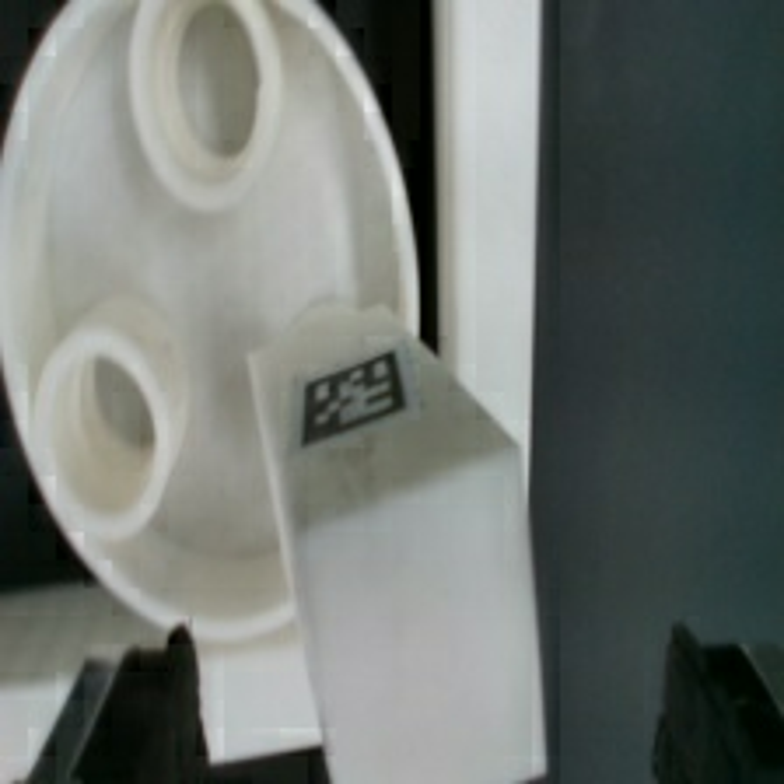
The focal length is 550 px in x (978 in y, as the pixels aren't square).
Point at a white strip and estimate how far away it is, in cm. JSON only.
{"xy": [491, 211], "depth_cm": 13.4}
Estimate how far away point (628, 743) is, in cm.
21.0
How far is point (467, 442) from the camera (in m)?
0.08
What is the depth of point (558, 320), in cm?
17.2
